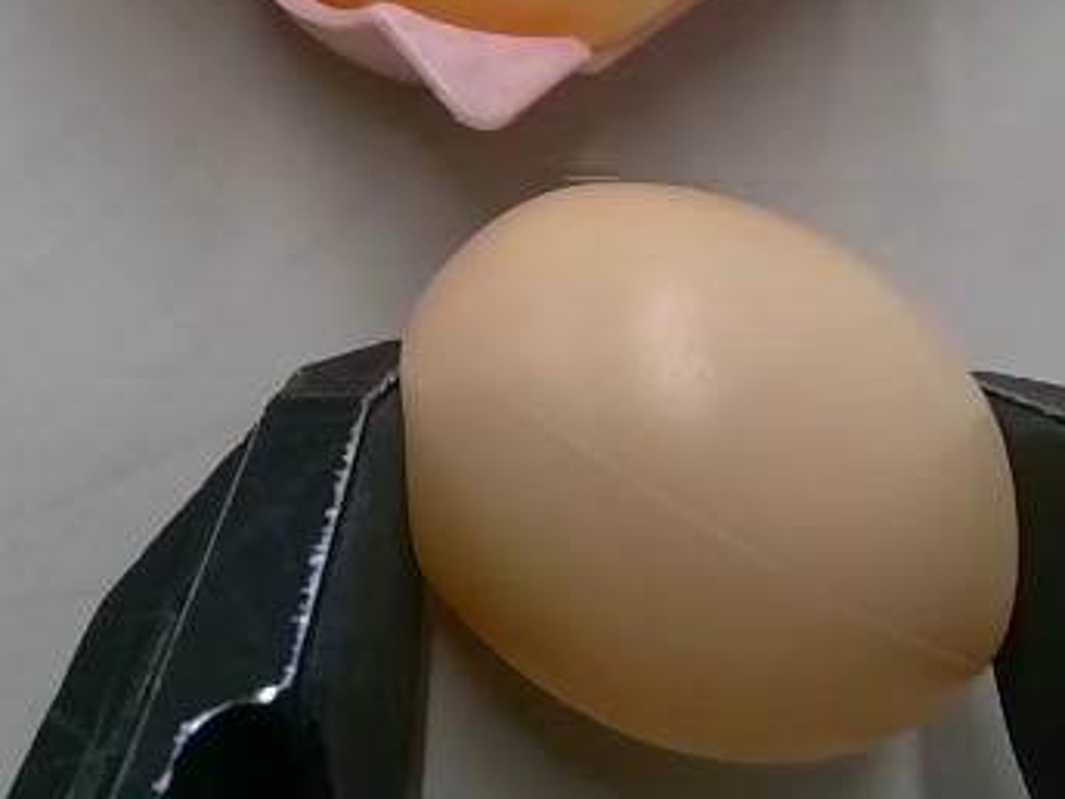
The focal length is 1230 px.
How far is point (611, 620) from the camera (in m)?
0.075
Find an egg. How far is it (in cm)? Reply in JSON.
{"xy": [713, 475], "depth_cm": 7.3}
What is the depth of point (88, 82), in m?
0.102
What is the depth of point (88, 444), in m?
0.092
